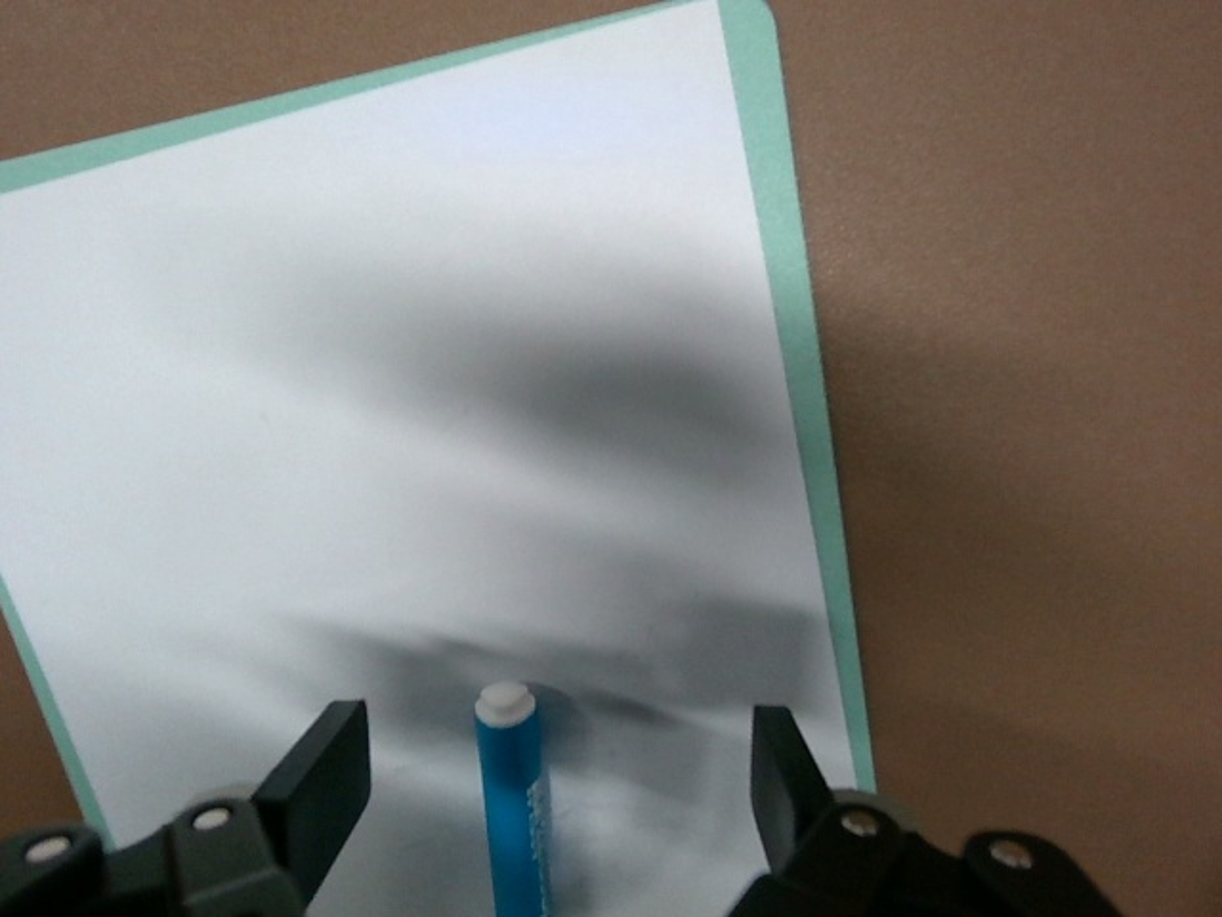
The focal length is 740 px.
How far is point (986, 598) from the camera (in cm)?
18.0
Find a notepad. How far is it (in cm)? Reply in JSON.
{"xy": [413, 381], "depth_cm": 17.6}
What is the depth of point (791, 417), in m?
0.172
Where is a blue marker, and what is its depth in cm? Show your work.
Position in the image: (506, 711)
Edge pixels: (485, 803), (544, 797)
Apparent size = √((544 - 485)² + (803 - 797)²) = 59 px
True size ≈ 1.5 cm
Distance from the camera = focal length × true size / apparent size = 740 × 1.5 / 59 = 18.8 cm
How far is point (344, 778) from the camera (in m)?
0.138
